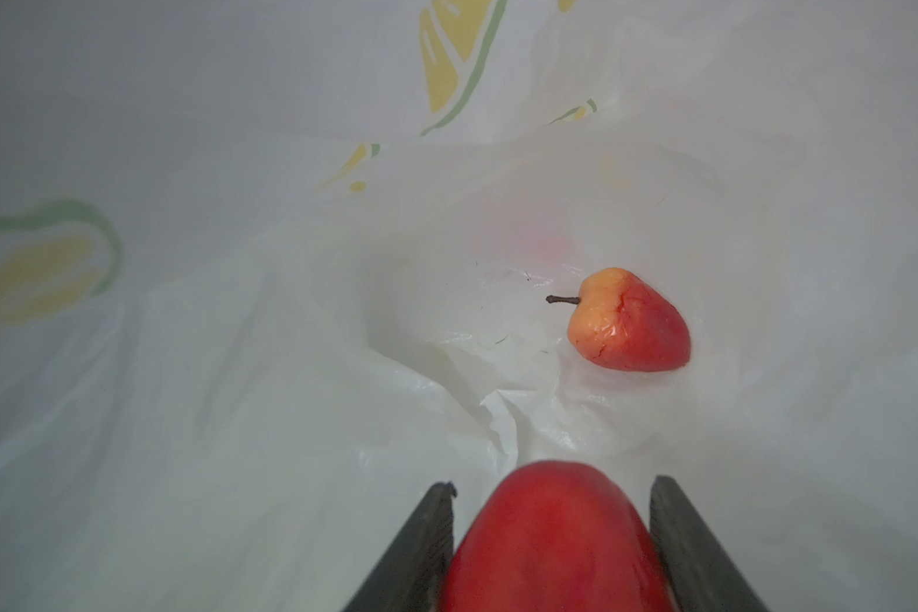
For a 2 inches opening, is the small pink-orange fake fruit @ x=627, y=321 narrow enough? No
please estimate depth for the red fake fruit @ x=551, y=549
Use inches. 2.8
